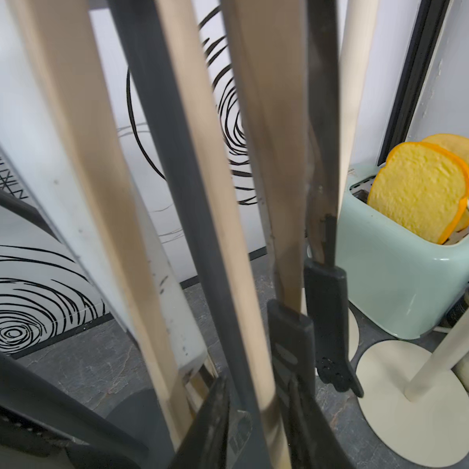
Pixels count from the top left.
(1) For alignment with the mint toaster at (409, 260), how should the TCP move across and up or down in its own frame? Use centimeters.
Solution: 18.1 centimeters right, 7.7 centimeters down.
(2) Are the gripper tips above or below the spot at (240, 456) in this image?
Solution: Above.
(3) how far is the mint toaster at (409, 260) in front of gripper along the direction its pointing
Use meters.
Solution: Around 0.205 meters.
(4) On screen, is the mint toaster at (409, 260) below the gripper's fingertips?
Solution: No.
